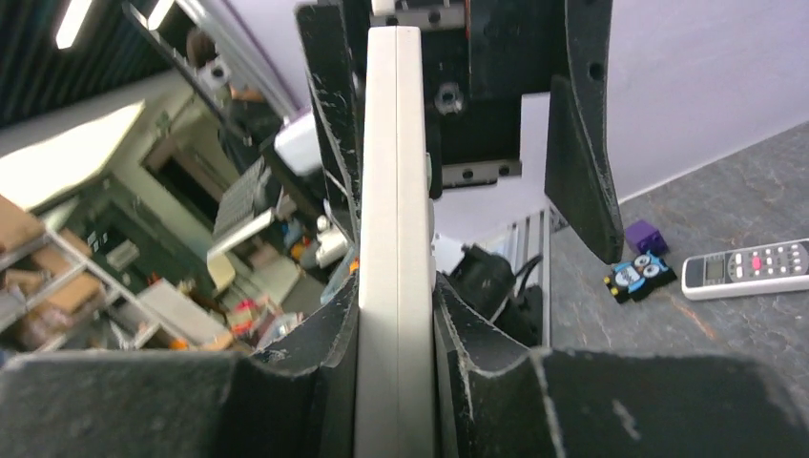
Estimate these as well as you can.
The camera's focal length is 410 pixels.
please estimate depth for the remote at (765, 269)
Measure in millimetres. Approximately 387 millimetres
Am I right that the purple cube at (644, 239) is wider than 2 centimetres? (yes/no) Yes
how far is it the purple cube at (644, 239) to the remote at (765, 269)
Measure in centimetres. Approximately 13.1 centimetres
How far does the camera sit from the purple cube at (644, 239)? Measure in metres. Approximately 0.506 metres
